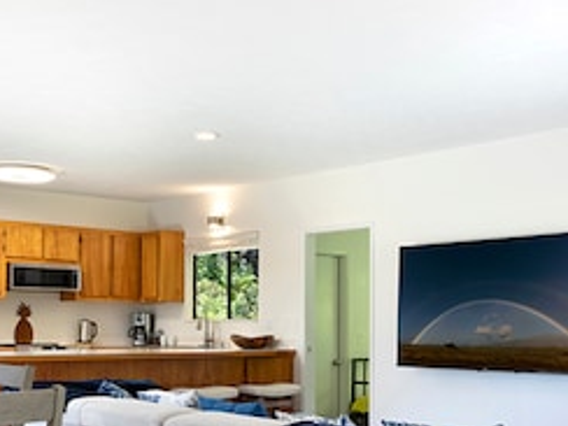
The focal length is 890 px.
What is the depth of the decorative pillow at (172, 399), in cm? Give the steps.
Opposite edges: (138, 397), (199, 398)
Real size ~ 30.2 cm
Size in pixels = sqrt((199 - 138)**2 + (398 - 397)**2) = 61 px
Depth = focal length * real size / size in pixels = 890 * 30.2 / 61 = 440.6 cm
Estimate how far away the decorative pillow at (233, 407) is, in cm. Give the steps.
Opposite edges: (198, 405), (267, 410)
Real size ~ 31.2 cm
Size in pixels = sqrt((267 - 198)**2 + (410 - 405)**2) = 69 px
Depth = focal length * real size / size in pixels = 890 * 31.2 / 69 = 402.4 cm
